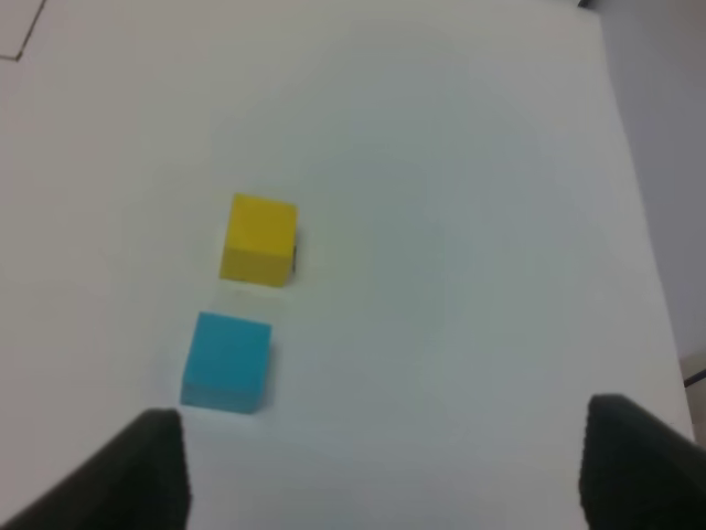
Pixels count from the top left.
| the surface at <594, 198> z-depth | 54.2 centimeters |
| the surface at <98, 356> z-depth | 36.9 centimeters |
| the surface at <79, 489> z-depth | 10.3 centimeters |
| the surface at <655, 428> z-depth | 11.6 centimeters |
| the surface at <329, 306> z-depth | 42.4 centimeters |
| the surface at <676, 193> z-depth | 51.6 centimeters |
